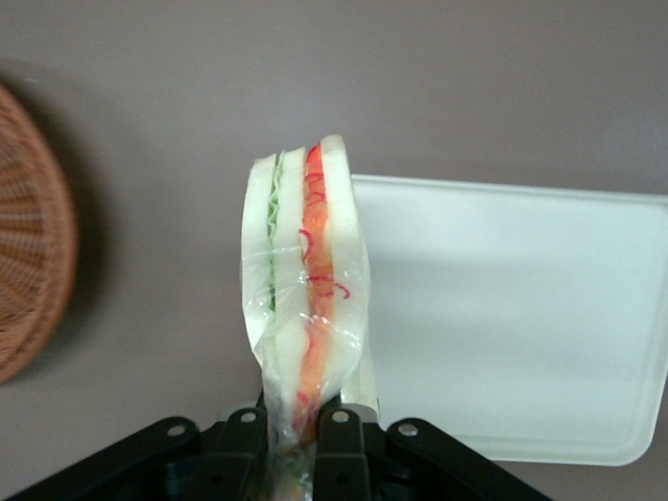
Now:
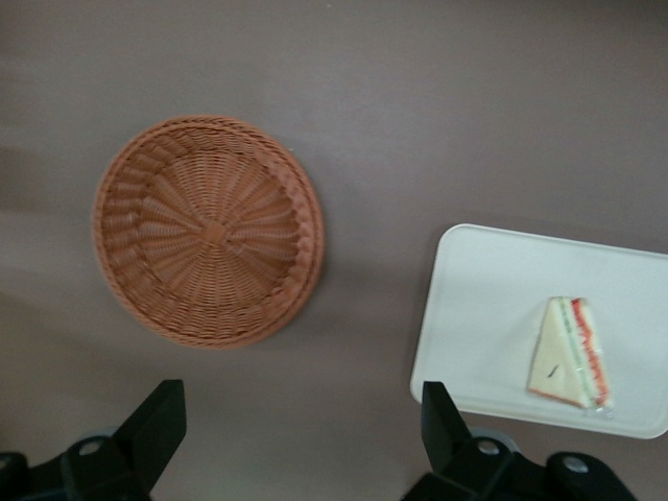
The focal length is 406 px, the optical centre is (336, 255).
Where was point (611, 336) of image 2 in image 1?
[553, 324]
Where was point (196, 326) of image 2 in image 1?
out of view
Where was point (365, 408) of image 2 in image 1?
hidden
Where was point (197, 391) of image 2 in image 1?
out of view
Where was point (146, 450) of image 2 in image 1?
on the gripper
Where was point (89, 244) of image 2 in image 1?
out of view
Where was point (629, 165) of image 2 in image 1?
[554, 60]
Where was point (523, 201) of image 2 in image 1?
[399, 131]
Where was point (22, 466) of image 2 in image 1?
on the gripper
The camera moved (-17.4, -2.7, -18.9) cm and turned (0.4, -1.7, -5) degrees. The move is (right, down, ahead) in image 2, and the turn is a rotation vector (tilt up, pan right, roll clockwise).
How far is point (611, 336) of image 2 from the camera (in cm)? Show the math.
In image 1: (553, 324)
Lens distortion: small
Without the rotation = (553, 324) rotated by (-0.4, 1.7, 5) degrees = (562, 348)
Disparity in x = 562 - 611 = -49 px
Pixels from centre = 562 - 336 = 226 px
Depth = (focal length * move right - pixels from centre * move ahead) / disparity = (406 * (-17.4) - 226 * (-18.9)) / (-49) = (-7064.4 - (-4271.4)) / (-49) = -2793 / (-49) = 57.0 cm
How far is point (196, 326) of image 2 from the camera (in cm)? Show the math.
In image 1: out of view, so can't triangulate
Estimated depth ≈ 54.1 cm
